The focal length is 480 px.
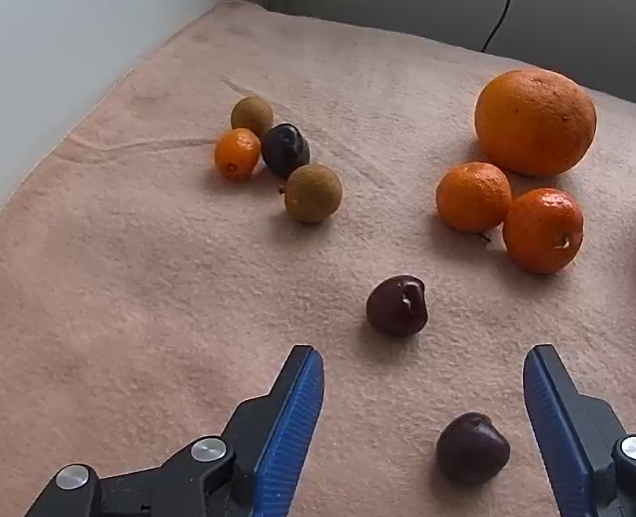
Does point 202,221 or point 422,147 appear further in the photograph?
point 422,147

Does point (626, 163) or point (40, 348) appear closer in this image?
point (40, 348)

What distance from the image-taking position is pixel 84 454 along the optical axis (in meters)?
0.146

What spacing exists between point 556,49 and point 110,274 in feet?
1.654

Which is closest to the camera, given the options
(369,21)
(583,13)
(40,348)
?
(40,348)

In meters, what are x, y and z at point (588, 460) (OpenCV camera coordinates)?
(0.043, 0.035, 0.067)

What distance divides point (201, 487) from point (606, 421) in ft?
0.244

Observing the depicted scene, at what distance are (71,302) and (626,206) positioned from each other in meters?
0.308

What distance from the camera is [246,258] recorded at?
0.208 metres

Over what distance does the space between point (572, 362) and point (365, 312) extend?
90mm

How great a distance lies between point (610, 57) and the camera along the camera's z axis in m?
0.446

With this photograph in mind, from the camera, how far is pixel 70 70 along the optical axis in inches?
9.16

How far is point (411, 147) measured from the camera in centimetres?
27.4

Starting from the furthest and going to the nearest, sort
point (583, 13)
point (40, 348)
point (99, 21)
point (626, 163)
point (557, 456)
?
point (583, 13) → point (626, 163) → point (99, 21) → point (40, 348) → point (557, 456)

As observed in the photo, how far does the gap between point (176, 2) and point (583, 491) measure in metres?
0.383

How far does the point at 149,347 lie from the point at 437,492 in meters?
0.116

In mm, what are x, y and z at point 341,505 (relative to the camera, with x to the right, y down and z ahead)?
(4, 80, 142)

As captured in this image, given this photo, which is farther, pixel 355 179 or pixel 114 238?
pixel 355 179

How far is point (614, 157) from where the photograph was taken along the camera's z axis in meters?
0.289

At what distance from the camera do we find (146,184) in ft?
0.775

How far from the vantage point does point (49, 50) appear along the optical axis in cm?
20.9

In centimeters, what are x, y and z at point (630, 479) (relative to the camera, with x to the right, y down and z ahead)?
(5.0, 3.9, 6.2)

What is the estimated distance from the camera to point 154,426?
15.6cm
